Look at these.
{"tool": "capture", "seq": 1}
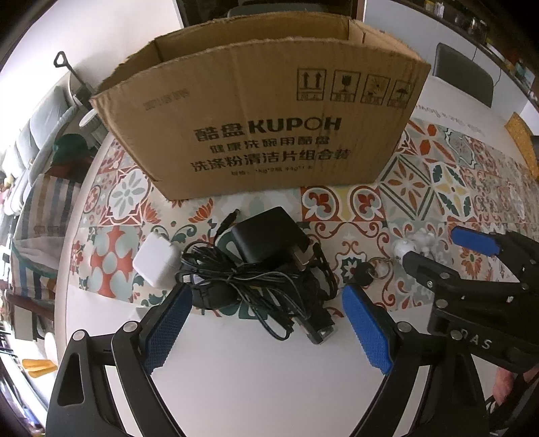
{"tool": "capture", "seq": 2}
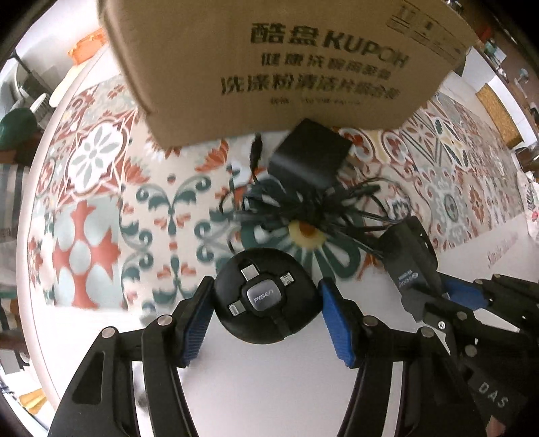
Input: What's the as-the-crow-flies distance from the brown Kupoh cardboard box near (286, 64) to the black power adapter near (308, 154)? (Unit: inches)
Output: approx. 2.3 inches
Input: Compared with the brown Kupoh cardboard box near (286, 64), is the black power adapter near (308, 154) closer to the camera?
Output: no
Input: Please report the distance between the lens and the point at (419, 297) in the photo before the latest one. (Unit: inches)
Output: approx. 6.2 inches
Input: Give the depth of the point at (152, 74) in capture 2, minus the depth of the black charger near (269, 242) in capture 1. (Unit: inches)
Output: -3.5 inches
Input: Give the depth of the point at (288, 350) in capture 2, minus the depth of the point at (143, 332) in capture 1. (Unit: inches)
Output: 2.1 inches
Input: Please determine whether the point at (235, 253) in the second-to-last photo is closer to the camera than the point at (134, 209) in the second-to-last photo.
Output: yes
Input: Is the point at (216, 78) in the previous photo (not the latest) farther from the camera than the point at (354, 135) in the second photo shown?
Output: no
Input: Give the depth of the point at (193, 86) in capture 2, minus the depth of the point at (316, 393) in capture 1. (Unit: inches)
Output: -1.9 inches
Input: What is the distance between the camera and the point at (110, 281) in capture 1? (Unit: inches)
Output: approx. 7.4 inches
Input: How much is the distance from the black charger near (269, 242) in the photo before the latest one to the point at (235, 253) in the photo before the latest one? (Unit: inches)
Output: approx. 1.8 inches
